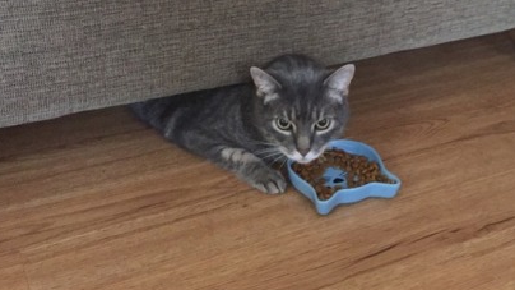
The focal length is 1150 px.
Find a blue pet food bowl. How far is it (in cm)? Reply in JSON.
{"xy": [340, 180], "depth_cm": 157.1}
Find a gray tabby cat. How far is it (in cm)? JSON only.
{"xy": [259, 119], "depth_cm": 155.0}
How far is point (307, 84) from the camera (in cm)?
152.9
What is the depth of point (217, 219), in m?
1.491
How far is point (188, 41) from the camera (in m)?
1.517
